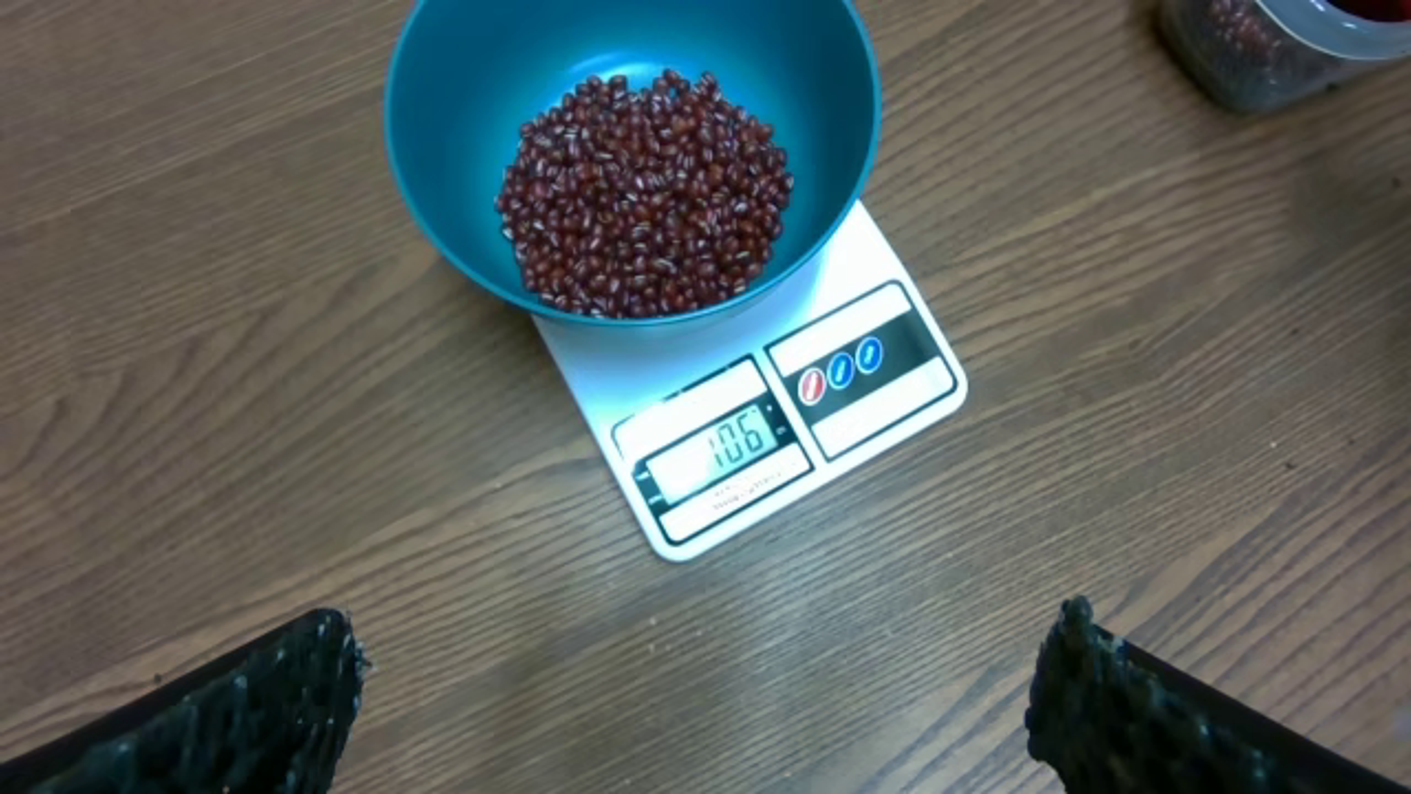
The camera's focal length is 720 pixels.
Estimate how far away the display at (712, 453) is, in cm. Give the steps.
True size ≈ 5.2 cm
Endpoints: (658, 483), (769, 423)
Size in the image = √((769 − 658)² + (483 − 423)²) = 126 px
Depth = focal length × true size / size in the image = 720 × 5.2 / 126 = 29.7 cm
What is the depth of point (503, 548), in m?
0.304
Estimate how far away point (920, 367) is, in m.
0.309
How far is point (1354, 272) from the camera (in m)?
0.340
